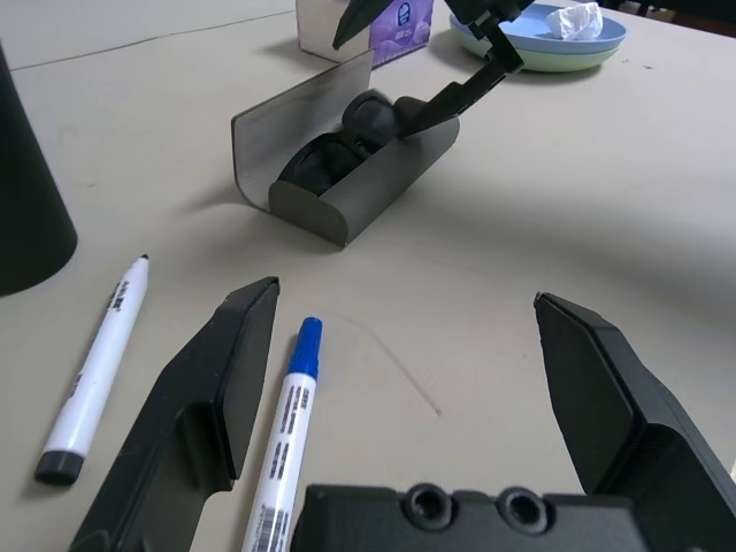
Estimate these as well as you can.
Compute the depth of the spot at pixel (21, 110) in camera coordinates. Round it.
~21 centimetres
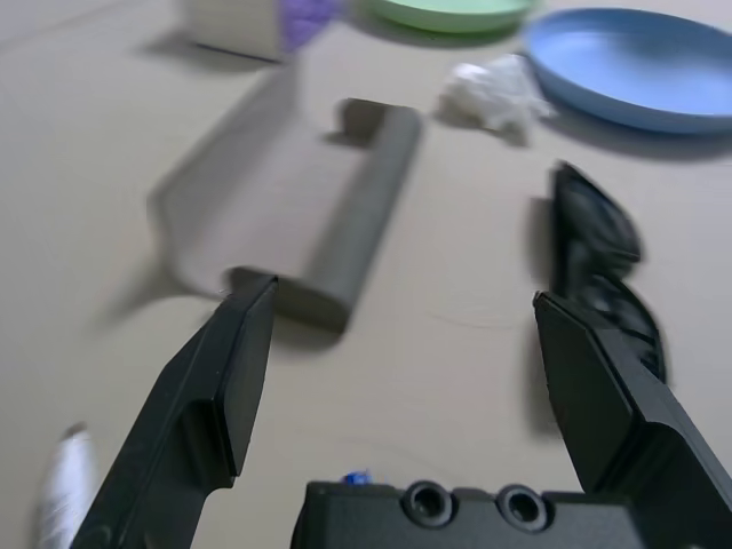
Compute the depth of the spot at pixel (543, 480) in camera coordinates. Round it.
~17 centimetres
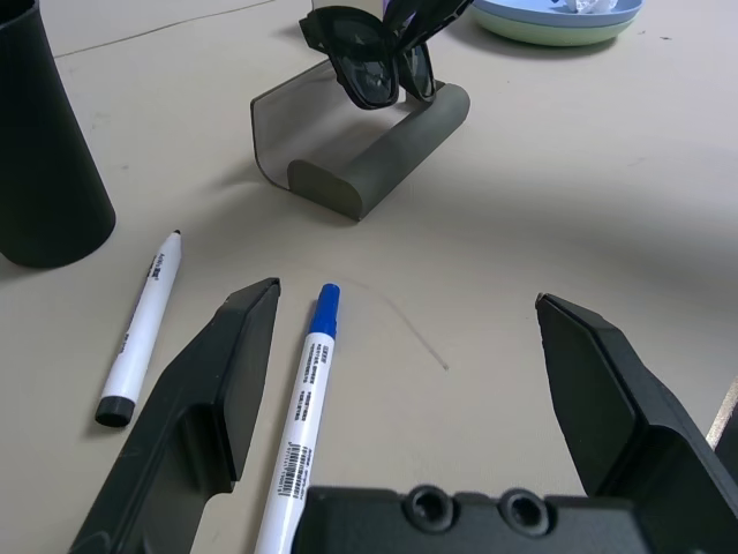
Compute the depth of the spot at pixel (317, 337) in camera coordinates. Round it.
~22 centimetres
